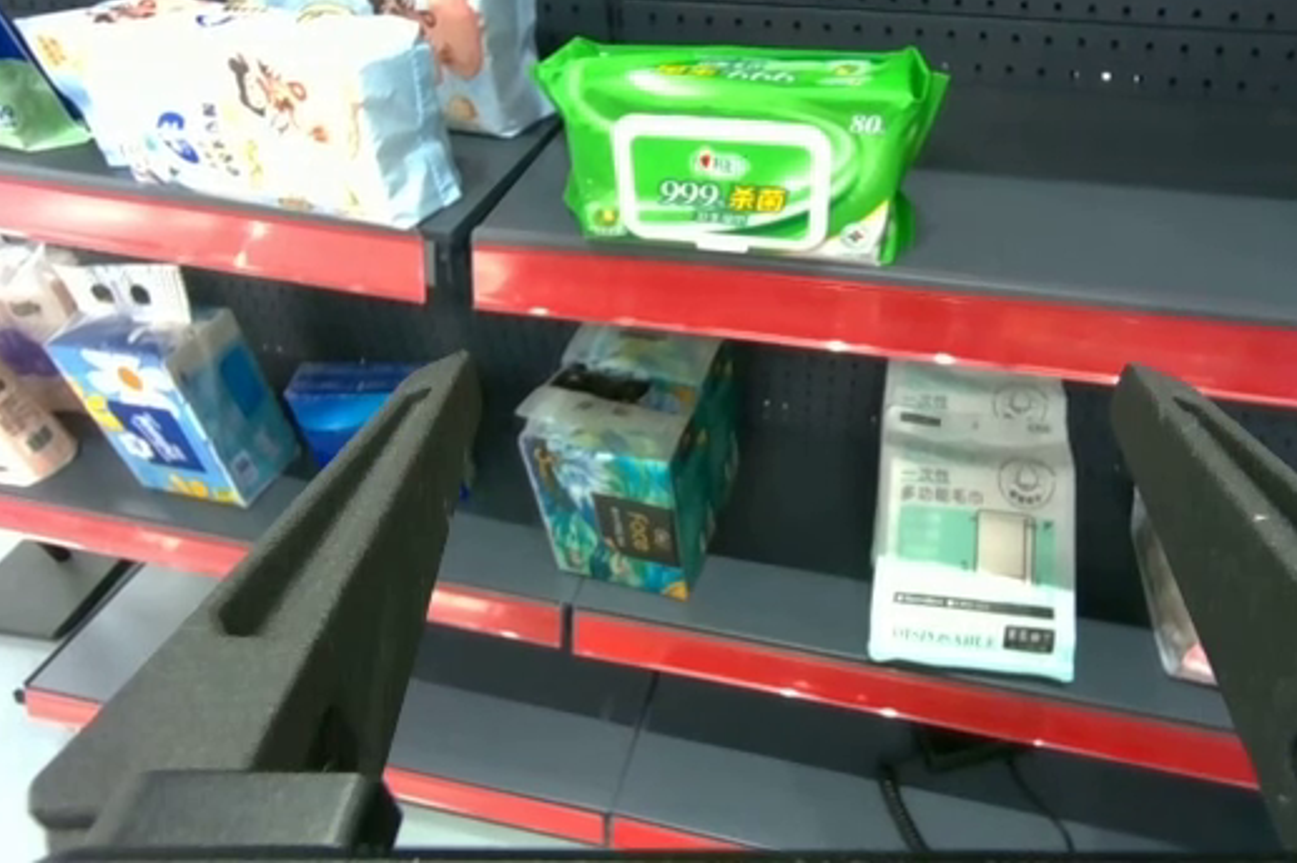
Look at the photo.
**Question:** What's the physical length of the green wipes pack at (x=743, y=146), in cm? No need to be exact. Spell it out.
**Answer:** Eighteen centimetres.

**Question:** Give me the width of the green wipes pack at (x=743, y=146), please. Report lengths in cm. No need to be exact. Spell it out.
**Answer:** Eleven centimetres.

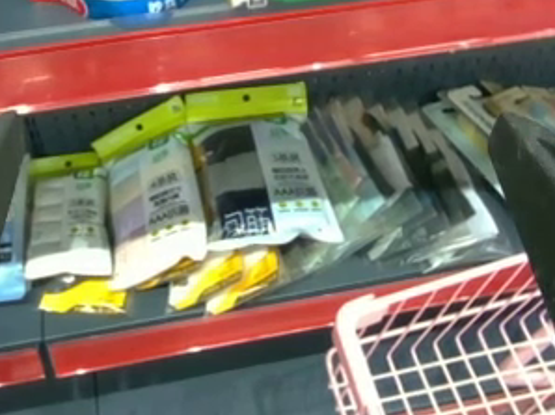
**Question:** Give me the width of the white pack at (x=69, y=237), please. Report lengths in cm. No need to be exact. Spell it out.
**Answer:** Eight centimetres.

